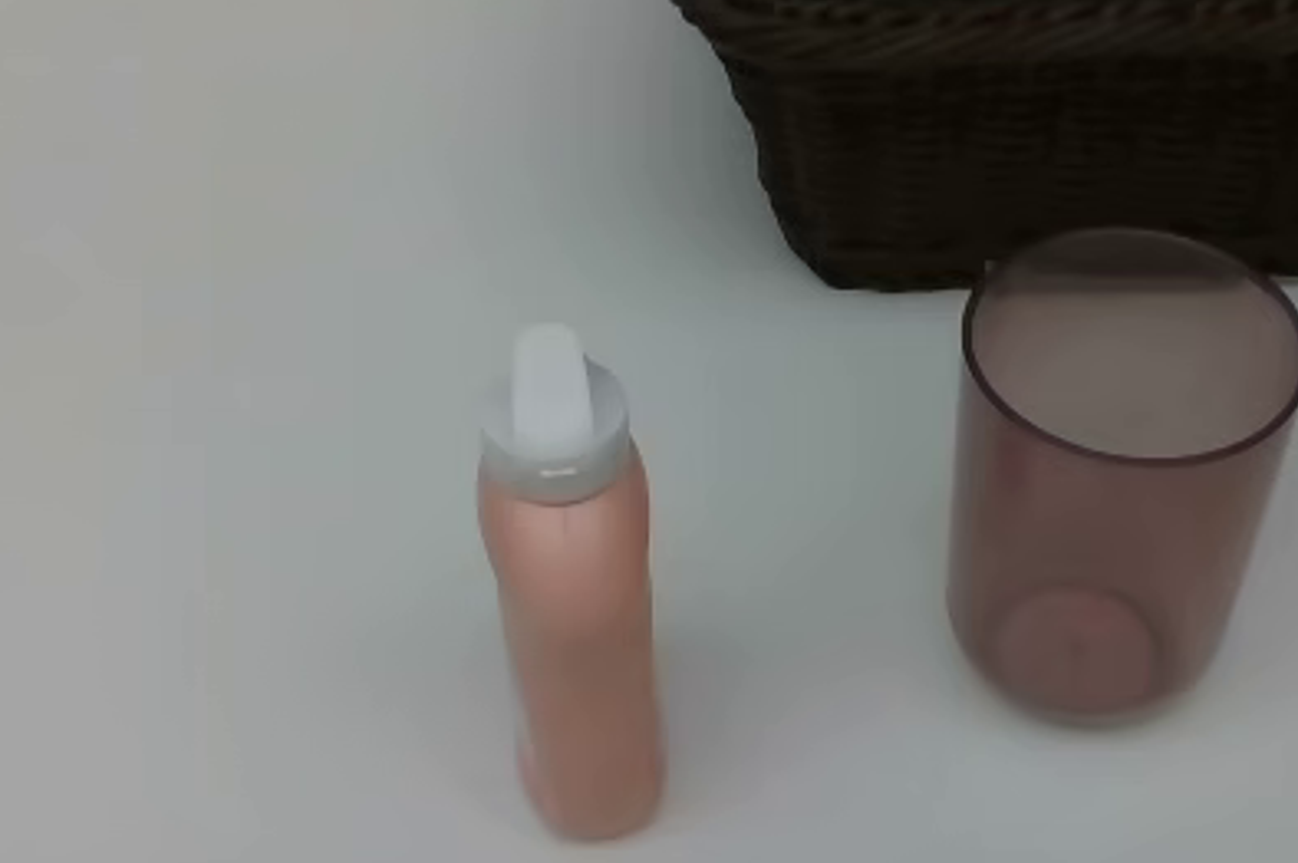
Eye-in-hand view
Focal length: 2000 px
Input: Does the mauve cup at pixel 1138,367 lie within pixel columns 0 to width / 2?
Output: No
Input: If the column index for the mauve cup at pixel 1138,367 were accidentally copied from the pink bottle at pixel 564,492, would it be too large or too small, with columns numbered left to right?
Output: Too small
